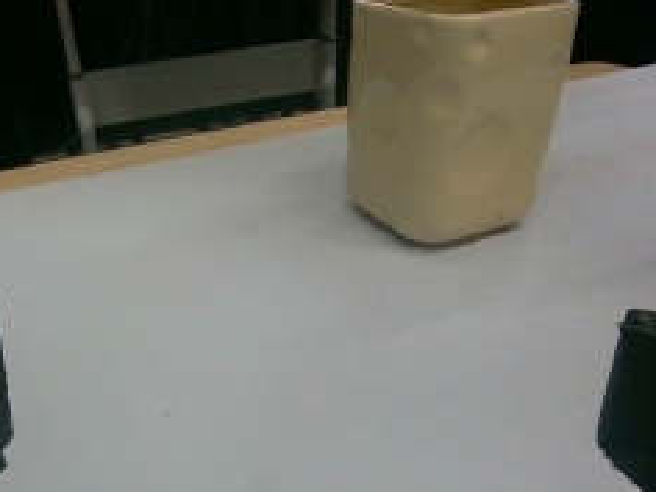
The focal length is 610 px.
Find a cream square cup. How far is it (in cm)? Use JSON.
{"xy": [462, 48], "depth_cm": 25.2}
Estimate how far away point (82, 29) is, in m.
1.59
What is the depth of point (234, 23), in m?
1.74
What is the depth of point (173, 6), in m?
1.66
